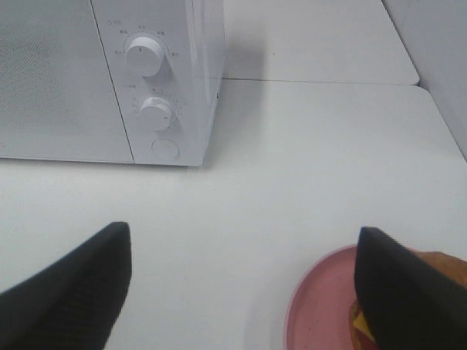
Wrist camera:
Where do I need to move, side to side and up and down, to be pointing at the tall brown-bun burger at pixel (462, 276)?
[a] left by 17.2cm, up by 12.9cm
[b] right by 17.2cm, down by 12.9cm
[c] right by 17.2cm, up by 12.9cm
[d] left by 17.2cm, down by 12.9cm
b
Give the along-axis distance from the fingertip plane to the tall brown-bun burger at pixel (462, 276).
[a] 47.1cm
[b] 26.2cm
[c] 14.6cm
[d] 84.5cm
c
